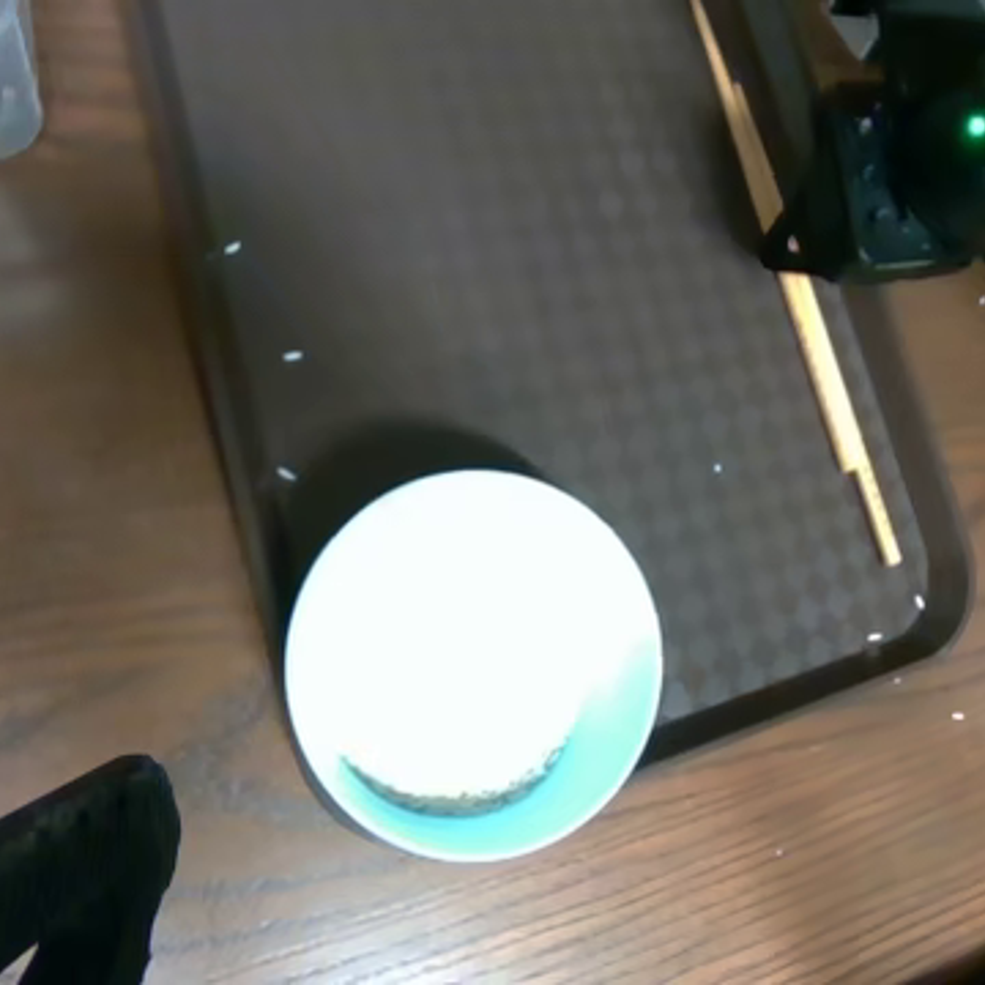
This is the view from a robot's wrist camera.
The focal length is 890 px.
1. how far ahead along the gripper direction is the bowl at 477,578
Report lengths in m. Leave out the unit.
0.198
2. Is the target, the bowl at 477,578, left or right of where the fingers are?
left
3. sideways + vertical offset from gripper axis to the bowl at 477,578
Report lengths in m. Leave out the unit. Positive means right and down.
[-0.044, 0.093]
